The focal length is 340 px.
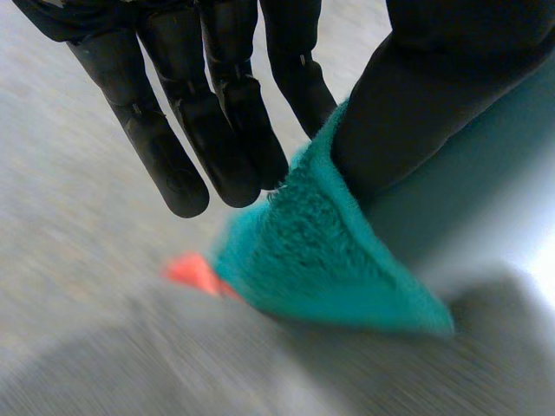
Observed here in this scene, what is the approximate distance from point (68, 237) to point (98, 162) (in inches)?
4.82

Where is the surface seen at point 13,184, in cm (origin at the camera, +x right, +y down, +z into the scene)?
(-38.2, -3.9, 48.7)

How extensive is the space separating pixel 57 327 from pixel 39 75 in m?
0.376

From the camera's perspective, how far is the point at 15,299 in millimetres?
485

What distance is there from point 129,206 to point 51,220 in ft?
0.360

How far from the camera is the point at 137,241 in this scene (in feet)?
1.797

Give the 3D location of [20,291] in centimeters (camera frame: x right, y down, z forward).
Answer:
(-37.3, 11.7, 48.8)

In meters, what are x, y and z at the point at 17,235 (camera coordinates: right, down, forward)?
(-0.377, 0.035, 0.488)

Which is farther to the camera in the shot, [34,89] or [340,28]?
[340,28]

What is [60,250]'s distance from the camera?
0.507 metres

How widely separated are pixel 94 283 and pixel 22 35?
0.381 meters

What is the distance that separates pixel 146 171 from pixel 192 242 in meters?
0.139

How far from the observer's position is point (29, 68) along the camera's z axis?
496mm

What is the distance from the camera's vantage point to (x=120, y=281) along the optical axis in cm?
53.8

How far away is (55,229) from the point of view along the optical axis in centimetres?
50.5

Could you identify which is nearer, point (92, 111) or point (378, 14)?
point (92, 111)

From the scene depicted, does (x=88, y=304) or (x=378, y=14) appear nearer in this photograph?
(x=88, y=304)

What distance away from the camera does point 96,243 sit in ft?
1.725

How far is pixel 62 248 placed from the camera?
1.667 feet

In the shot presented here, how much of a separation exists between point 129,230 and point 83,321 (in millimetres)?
154

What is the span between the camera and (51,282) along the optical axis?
0.502 m
